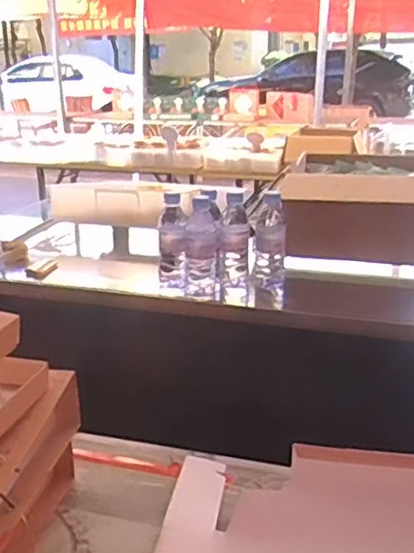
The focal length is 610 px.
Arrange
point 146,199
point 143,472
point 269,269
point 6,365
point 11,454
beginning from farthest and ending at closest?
point 146,199
point 269,269
point 143,472
point 6,365
point 11,454

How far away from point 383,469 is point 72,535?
0.352 meters

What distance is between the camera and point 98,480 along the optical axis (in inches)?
29.96

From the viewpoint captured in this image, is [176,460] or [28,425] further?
[176,460]

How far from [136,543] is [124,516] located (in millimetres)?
50

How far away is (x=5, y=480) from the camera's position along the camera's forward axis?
22.51 inches

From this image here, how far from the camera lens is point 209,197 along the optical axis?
3.809 ft

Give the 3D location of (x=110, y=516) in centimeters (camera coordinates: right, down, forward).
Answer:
(-11.2, 28.1, 69.4)

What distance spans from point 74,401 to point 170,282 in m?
0.486

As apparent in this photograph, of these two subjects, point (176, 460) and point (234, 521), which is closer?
point (234, 521)

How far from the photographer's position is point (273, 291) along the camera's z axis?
1187 mm

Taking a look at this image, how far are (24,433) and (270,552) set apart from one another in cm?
28.6

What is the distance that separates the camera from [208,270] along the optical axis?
1.139 metres

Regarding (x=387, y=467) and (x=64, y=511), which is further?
(x=64, y=511)

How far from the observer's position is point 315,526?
0.626 m

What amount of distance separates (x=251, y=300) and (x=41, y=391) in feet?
1.964

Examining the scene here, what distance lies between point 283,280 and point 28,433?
2.154ft

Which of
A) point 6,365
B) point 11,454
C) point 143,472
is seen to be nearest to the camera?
point 11,454

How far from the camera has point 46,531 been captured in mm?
678

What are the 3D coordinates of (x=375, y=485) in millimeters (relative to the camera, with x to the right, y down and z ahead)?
(178, 221, 635)

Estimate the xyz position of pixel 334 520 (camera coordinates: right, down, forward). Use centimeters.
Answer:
(13.4, 25.6, 62.7)

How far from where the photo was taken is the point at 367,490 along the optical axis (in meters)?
0.634

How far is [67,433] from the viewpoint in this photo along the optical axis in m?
0.721
